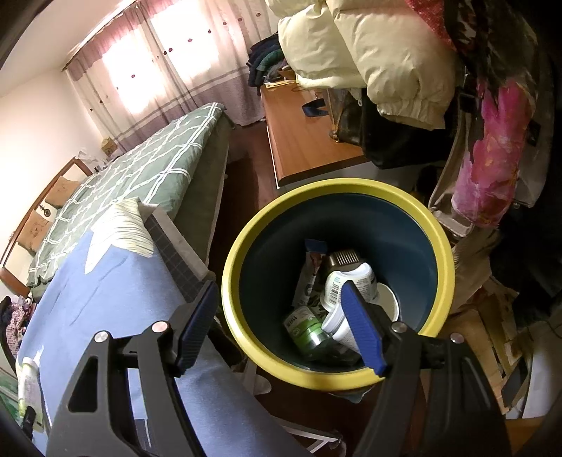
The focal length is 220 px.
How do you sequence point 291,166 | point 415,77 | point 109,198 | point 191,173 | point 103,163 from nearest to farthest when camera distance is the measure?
1. point 415,77
2. point 291,166
3. point 191,173
4. point 109,198
5. point 103,163

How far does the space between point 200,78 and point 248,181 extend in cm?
174.1

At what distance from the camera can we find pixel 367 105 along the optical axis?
26.2 cm

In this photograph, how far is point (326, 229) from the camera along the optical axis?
30.9 centimetres

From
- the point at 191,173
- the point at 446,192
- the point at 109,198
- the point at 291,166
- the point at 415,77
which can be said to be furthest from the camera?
the point at 109,198

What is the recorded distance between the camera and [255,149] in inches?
86.80

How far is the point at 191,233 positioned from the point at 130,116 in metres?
2.827

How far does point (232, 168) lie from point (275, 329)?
2.002 m

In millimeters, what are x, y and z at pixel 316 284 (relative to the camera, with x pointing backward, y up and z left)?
(-324, -84, -59)

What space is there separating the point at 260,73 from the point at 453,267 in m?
2.287

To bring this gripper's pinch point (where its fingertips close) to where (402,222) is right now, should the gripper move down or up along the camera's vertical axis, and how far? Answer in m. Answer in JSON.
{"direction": "up", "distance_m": 0.045}

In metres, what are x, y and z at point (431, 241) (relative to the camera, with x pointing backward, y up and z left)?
(-0.183, -0.012, -0.159)

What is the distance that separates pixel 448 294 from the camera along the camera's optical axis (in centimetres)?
13.5

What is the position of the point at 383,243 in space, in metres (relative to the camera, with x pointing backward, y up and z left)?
(-0.284, -0.020, -0.149)

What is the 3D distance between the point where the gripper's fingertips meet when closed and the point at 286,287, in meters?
0.202

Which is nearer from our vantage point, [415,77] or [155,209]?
[415,77]

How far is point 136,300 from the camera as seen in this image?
17.5cm

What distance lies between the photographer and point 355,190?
26.2 cm

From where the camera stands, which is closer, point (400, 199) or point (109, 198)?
point (400, 199)

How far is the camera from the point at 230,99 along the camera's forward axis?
2.369 meters

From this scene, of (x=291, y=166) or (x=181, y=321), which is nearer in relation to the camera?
(x=181, y=321)

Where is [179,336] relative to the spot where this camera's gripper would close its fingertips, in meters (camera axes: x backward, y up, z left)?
(0.061, -0.004, 0.039)

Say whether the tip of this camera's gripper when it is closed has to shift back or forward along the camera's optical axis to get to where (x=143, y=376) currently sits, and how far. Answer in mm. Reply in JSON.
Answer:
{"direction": "back", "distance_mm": 84}

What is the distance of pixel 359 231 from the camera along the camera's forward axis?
0.984ft

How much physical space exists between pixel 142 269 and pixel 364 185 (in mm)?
285

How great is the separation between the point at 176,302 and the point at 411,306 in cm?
28.6

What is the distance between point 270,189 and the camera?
5.441ft
